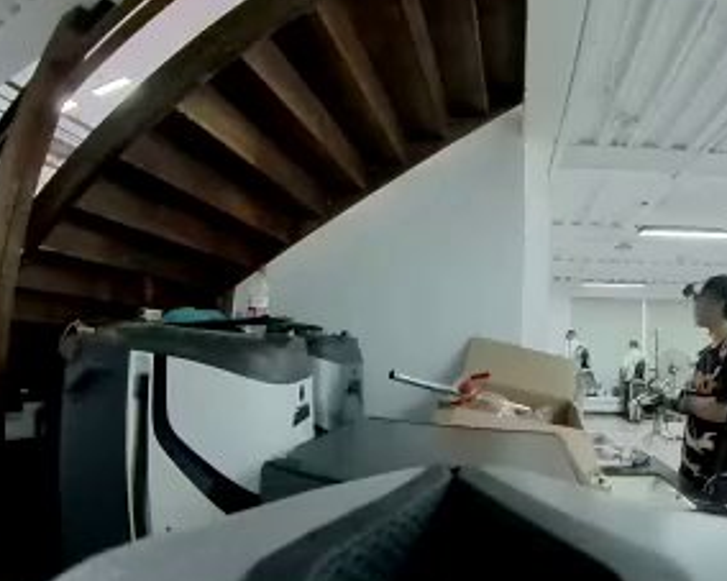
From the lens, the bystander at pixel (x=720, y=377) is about 94.7 centimeters away.
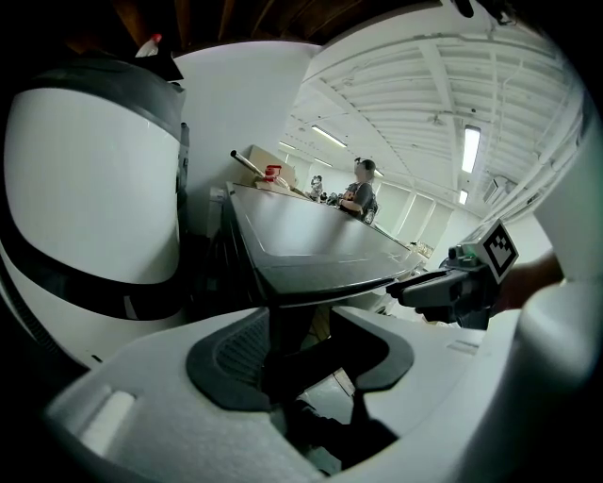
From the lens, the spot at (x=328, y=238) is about 26.1 centimeters away.
